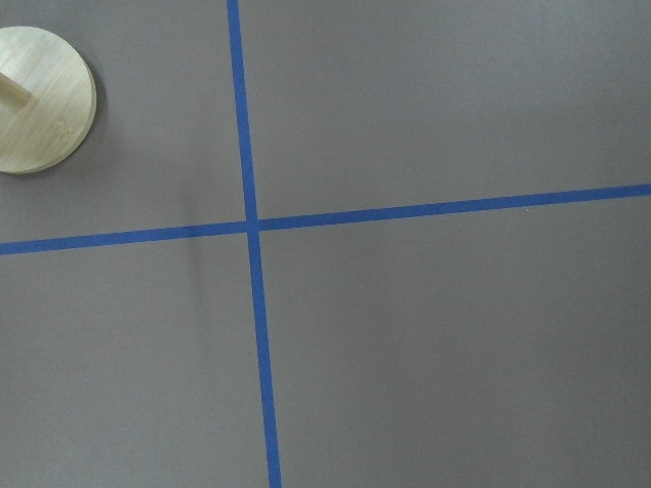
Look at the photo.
What's the camera depth reading for the spot at x=162, y=79?
(A) 21 cm
(B) 42 cm
(B)
I'd like the distance from the camera to the spot at x=604, y=333.
(A) 20 cm
(B) 42 cm
(C) 10 cm
(B)
Give me the range from the camera to the spot at x=187, y=74.
(A) 42 cm
(B) 22 cm
(A)
